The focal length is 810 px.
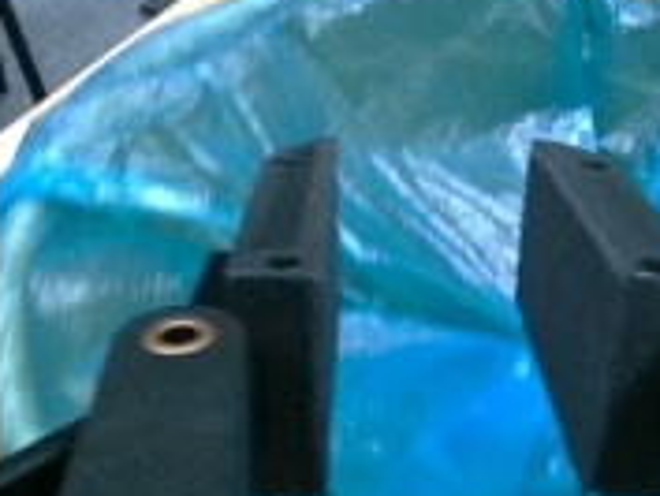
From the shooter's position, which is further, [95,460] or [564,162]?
[564,162]

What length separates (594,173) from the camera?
0.10 m

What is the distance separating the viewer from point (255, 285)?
0.07m

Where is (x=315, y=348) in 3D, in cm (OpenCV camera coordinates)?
(-0.1, 0.9, 7.7)

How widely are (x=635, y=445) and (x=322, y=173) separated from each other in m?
0.05

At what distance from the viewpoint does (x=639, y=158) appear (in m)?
0.23

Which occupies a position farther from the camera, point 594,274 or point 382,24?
point 382,24

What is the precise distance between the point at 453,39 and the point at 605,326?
166 mm

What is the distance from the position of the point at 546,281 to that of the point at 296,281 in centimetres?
3.5

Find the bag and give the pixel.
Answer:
[464,91]

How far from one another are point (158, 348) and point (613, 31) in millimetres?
202

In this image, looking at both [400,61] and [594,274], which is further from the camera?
[400,61]

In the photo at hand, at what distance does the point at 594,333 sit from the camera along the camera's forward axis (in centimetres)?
8.1

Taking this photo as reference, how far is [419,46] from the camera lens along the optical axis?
0.23 metres

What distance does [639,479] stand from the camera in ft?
0.27

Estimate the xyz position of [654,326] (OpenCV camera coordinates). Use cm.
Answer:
(3.0, 0.7, 7.5)

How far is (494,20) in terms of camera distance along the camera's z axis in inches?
9.05

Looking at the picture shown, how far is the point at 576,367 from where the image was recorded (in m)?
0.09
